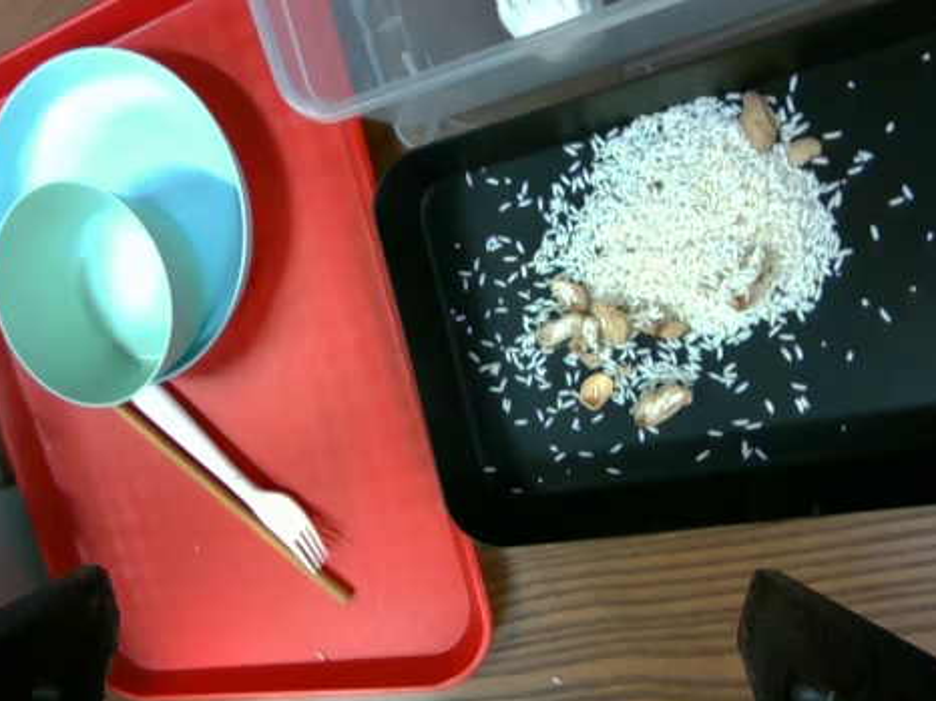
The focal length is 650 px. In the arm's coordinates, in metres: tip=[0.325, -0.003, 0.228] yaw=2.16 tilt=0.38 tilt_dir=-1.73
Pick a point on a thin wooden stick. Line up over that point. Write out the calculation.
Thin wooden stick: pixel (167, 448)
Going straight down, the gripper lands at: (564, 351)
Gap right in the picture ≈ -0.236 m
Gap up in the picture ≈ -0.073 m
Picture right, in the arm's axes = (cos(yaw), sin(yaw)) = (cos(2.16), sin(2.16)) = (-0.556, 0.831)
Picture up, in the arm's axes = (-sin(yaw), cos(yaw)) = (-0.831, -0.556)
Move = gap right × picture right + gap up × picture up = -0.236 × (-0.556, 0.831) + (-0.073) × (-0.831, -0.556) = (0.192, -0.156) m
Target = tip + move = (0.325, -0.003) + (0.192, -0.156) = (0.517, -0.159) m
Distance to move = √(0.192² + (-0.156)²) = 0.247 m
Lined up already (within 0.02 m)? 0.247 ≥ 0.02, so no
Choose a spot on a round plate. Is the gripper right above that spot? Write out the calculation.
Round plate: pixel (105, 127)
Going straight down, the gripper lands at: (564, 351)
Gap right in the picture ≈ -0.260 m
Gap up in the picture ≈ 0.115 m
Picture right, in the arm's axes = (cos(yaw), sin(yaw)) = (cos(2.16), sin(2.16)) = (-0.556, 0.831)
Picture up, in the arm's axes = (-sin(yaw), cos(yaw)) = (-0.831, -0.556)
Move = gap right × picture right + gap up × picture up = -0.260 × (-0.556, 0.831) + 0.115 × (-0.831, -0.556) = (0.049, -0.280) m
Target = tip + move = (0.325, -0.003) + (0.049, -0.280) = (0.374, -0.283) m
Distance to move = √(0.049² + (-0.280)²) = 0.284 m
Lined up (within 0.02 m)? 0.284 ≥ 0.02, so no
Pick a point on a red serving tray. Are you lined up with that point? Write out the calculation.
Red serving tray: pixel (302, 388)
Going straight down, the gripper lands at: (564, 351)
Gap right in the picture ≈ -0.144 m
Gap up in the picture ≈ -0.030 m
Picture right, in the arm's axes = (cos(yaw), sin(yaw)) = (cos(2.16), sin(2.16)) = (-0.556, 0.831)
Picture up, in the arm's axes = (-sin(yaw), cos(yaw)) = (-0.831, -0.556)
Move = gap right × picture right + gap up × picture up = -0.144 × (-0.556, 0.831) + (-0.030) × (-0.831, -0.556) = (0.105, -0.103) m
Target = tip + move = (0.325, -0.003) + (0.105, -0.103) = (0.430, -0.106) m
Distance to move = √(0.105² + (-0.103)²) = 0.147 m
Lined up (within 0.02 m)? 0.147 ≥ 0.02, so no
